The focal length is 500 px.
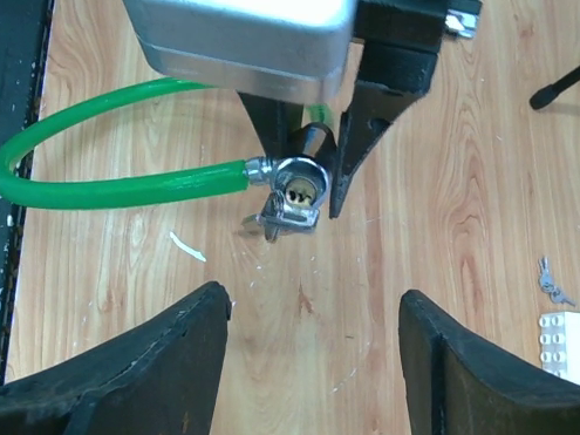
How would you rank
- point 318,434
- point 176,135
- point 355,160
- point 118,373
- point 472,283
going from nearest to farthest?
point 118,373 < point 355,160 < point 318,434 < point 176,135 < point 472,283

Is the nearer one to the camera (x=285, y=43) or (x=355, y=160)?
(x=285, y=43)

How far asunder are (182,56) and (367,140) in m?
0.10

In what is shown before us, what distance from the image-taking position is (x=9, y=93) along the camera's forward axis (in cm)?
38.3

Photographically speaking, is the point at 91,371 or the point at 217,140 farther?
the point at 217,140

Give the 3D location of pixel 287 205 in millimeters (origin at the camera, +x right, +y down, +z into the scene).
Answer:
(0, -4, 173)

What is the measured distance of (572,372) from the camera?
0.41 meters

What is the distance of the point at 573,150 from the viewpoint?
0.52 metres

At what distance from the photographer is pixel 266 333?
0.39 meters

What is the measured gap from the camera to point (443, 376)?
0.08m

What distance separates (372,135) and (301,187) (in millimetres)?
35

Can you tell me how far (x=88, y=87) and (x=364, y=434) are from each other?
343 mm

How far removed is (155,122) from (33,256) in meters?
0.13

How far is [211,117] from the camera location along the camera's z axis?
0.42m

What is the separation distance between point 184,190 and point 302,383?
0.758 ft

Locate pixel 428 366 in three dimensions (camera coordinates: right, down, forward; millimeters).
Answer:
(26, 28, 91)

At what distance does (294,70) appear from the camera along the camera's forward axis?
0.317 feet

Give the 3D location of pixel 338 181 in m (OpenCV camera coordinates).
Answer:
(0.021, -0.016, 0.220)

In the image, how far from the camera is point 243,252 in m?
0.40

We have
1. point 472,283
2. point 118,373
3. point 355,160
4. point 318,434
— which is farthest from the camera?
point 472,283

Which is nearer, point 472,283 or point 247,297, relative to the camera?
point 247,297

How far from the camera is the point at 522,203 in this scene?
48.4 centimetres
